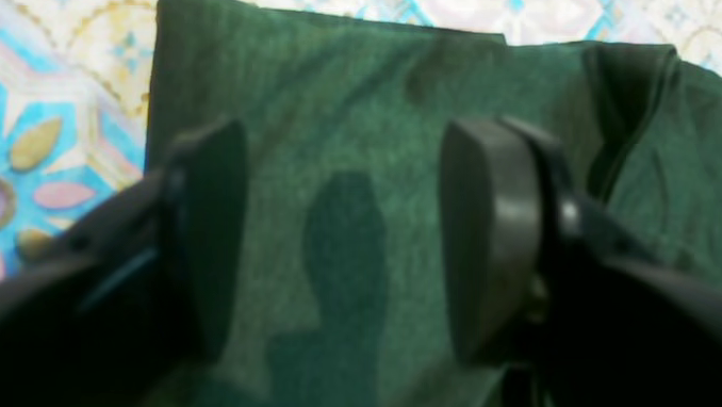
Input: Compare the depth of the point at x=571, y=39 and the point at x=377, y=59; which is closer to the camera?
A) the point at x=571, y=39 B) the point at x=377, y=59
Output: B) the point at x=377, y=59
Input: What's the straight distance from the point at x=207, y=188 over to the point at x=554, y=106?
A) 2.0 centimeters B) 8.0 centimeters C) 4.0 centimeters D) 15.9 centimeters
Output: D) 15.9 centimeters
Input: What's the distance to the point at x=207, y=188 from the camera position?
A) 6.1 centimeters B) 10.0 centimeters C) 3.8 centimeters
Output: B) 10.0 centimeters
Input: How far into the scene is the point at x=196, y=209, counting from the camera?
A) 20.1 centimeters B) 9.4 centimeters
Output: B) 9.4 centimeters
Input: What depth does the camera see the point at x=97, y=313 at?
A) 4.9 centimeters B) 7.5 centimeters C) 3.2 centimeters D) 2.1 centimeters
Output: B) 7.5 centimeters
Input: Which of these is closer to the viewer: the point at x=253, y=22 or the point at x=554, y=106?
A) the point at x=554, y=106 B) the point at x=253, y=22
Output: B) the point at x=253, y=22
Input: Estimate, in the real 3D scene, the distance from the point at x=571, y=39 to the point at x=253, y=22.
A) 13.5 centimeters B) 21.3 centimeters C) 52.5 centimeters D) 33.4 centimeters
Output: A) 13.5 centimeters
